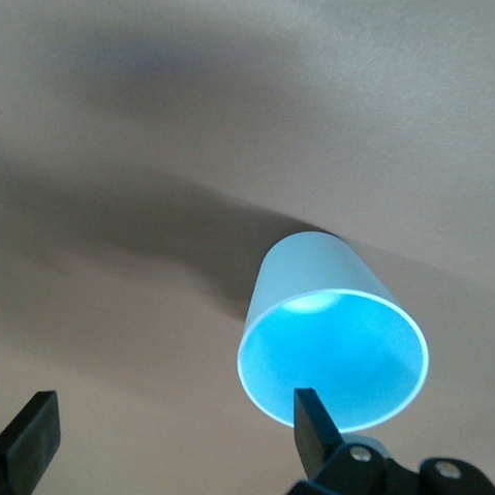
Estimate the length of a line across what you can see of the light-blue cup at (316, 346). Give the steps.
Real size ≈ 7.7 cm
Opposite edges: (254, 401), (385, 286)
Size in the image = √((385 − 254)² + (401 − 286)²) = 174 px
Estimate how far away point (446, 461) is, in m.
0.10
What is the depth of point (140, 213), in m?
0.24
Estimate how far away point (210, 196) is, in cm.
22.8
